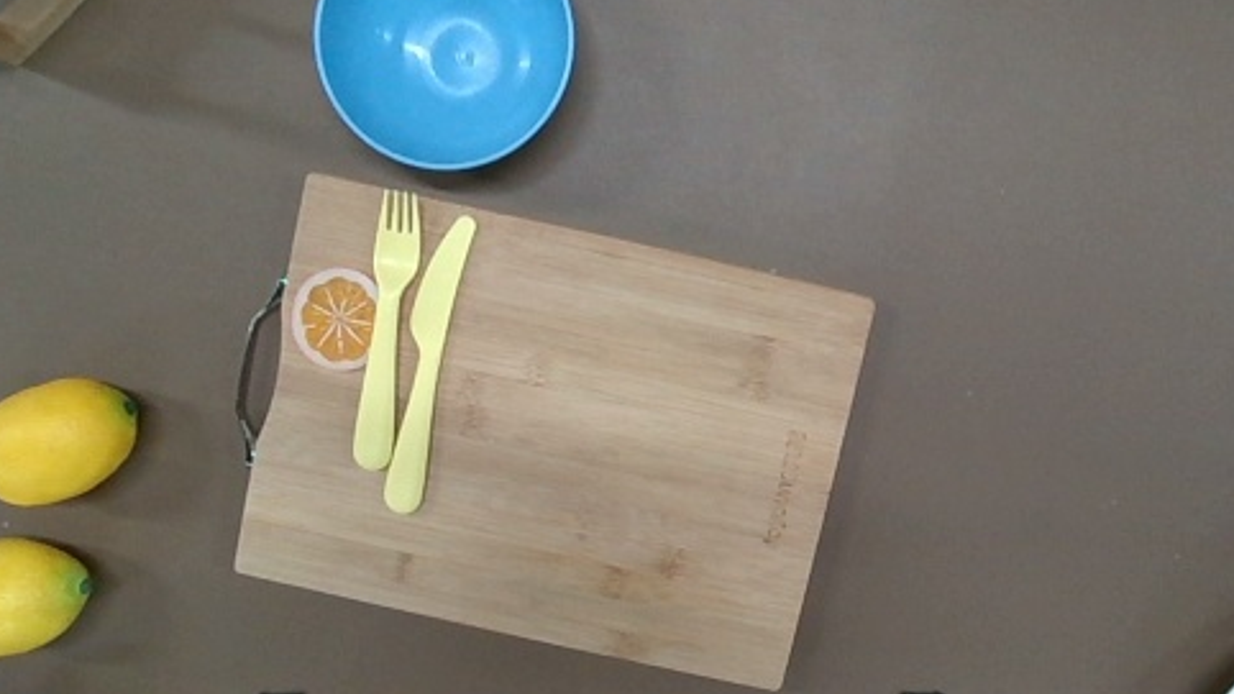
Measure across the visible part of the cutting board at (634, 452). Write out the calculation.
True size ≈ 32.1 cm
Opposite edges: (278, 373), (828, 496)
Size in pixels = √((828 − 278)² + (496 − 373)²) = 564 px
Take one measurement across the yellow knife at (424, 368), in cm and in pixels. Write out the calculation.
True size ≈ 16.5 cm
Opposite edges: (397, 510), (452, 226)
Size in pixels = √((452 − 397)² + (510 − 226)²) = 289 px
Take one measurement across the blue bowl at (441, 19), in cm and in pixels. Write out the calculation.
True size ≈ 13.2 cm
Opposite edges: (316, 37), (572, 37)
Size in pixels = 572 − 316 = 256 px
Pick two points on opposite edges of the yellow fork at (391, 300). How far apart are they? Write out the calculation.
True size ≈ 15.8 cm
Opposite edges: (373, 470), (403, 192)
Size in pixels = √((403 − 373)² + (470 − 192)²) = 280 px
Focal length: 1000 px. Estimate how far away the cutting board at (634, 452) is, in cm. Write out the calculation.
Depth = focal length × true size ÷ size in pixels = 1000 × 32.1 ÷ 564 = 56.9 cm
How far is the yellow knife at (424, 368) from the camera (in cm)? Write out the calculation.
Depth = focal length × true size ÷ size in pixels = 1000 × 16.5 ÷ 289 = 57.1 cm
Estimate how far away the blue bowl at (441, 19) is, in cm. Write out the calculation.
Depth = focal length × true size ÷ size in pixels = 1000 × 13.2 ÷ 256 = 51.6 cm
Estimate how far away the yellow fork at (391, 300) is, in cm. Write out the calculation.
Depth = focal length × true size ÷ size in pixels = 1000 × 15.8 ÷ 280 = 56.4 cm
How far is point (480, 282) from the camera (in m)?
0.558
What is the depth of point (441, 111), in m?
0.546
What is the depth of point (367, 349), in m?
0.557
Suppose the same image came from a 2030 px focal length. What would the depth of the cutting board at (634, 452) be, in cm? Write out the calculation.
Depth = focal length × true size ÷ size in pixels = 2030 × 32.1 ÷ 564 = 115.5 cm
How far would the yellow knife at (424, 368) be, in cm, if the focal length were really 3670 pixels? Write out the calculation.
Depth = focal length × true size ÷ size in pixels = 3670 × 16.5 ÷ 289 = 209.5 cm
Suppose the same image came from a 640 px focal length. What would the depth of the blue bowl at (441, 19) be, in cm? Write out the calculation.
Depth = focal length × true size ÷ size in pixels = 640 × 13.2 ÷ 256 = 33.0 cm
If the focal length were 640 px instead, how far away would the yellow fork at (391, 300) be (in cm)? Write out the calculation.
Depth = focal length × true size ÷ size in pixels = 640 × 15.8 ÷ 280 = 36.1 cm
